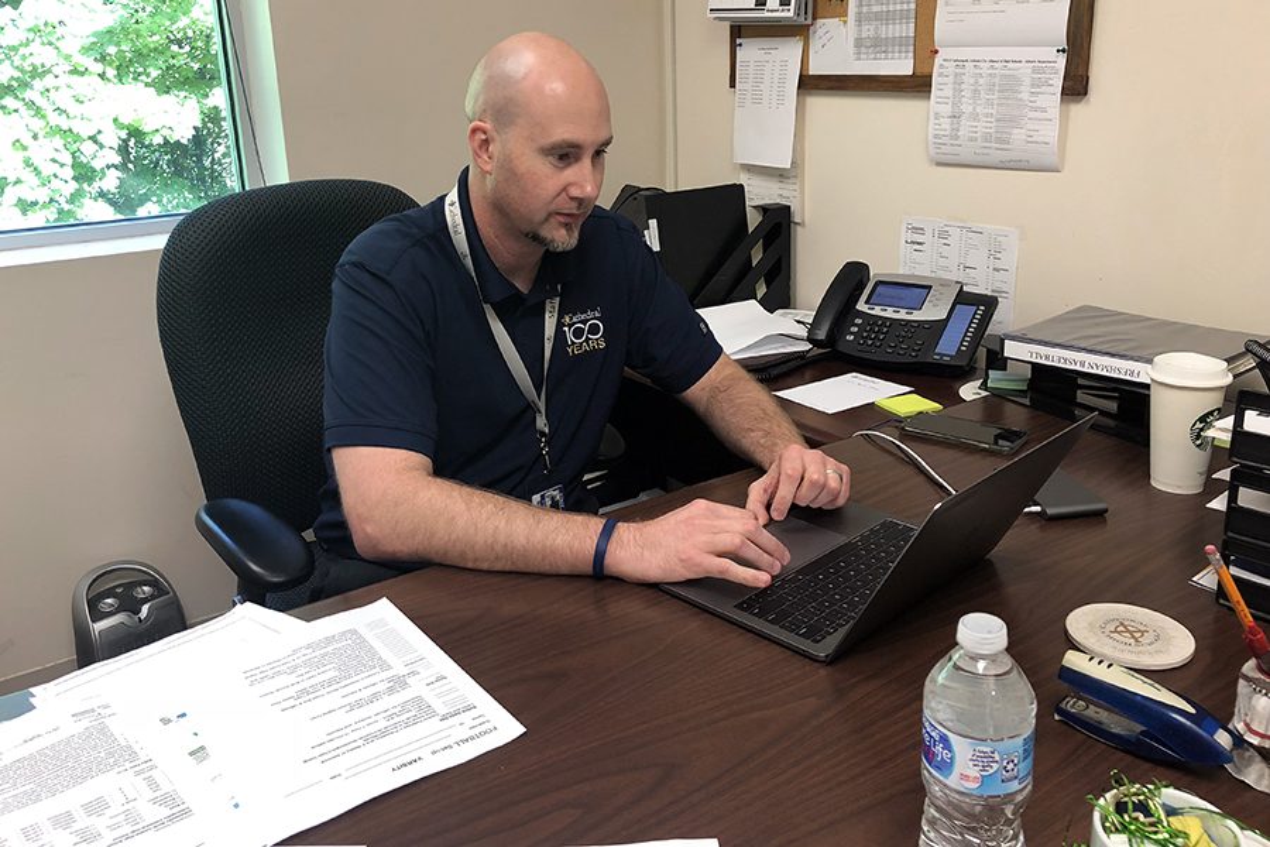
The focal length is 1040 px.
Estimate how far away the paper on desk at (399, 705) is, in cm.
95.1
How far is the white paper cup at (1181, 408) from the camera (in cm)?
140.6
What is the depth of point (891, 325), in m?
1.968
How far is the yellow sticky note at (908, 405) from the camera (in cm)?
174.6
